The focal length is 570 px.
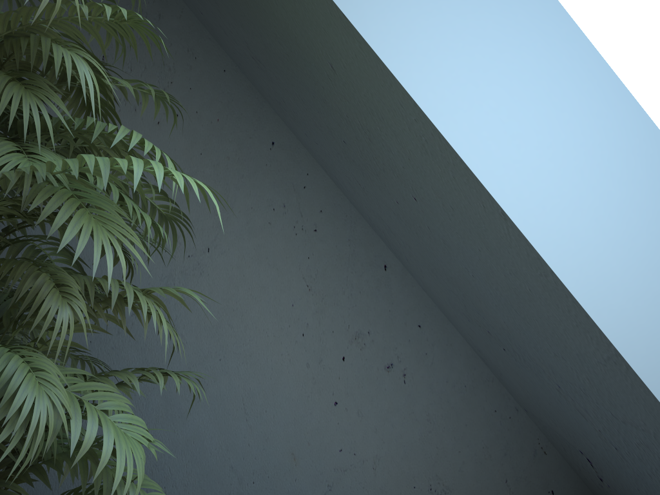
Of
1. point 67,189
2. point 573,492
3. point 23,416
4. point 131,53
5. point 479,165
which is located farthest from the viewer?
point 573,492

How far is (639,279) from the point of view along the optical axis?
105cm

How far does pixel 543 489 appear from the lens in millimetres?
2190

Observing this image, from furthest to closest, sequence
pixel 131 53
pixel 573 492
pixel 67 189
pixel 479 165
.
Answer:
pixel 573 492 > pixel 131 53 > pixel 479 165 > pixel 67 189

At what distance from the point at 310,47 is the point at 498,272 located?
25.9 inches

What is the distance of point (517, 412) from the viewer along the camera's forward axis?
2185 millimetres

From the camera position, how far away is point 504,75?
1.03 metres

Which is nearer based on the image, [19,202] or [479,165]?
[19,202]

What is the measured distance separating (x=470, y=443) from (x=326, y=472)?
1.82 feet

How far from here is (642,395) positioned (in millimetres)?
1101

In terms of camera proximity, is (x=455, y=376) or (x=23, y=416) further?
(x=455, y=376)

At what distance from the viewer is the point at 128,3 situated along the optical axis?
6.73 feet

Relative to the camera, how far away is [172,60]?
207cm

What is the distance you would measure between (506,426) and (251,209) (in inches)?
50.0

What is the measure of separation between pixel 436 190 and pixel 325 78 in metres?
0.38

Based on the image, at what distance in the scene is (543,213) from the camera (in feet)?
3.40

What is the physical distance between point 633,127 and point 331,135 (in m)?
0.83

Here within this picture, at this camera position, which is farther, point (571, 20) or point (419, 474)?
point (419, 474)

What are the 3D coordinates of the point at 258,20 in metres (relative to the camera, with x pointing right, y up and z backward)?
(-0.18, 0.58, -1.46)

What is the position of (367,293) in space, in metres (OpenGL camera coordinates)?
(0.14, -0.17, -2.13)

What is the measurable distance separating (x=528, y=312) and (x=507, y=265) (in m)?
0.17

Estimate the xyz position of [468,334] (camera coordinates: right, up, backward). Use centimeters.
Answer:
(49, -31, -204)

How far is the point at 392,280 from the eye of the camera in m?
2.14
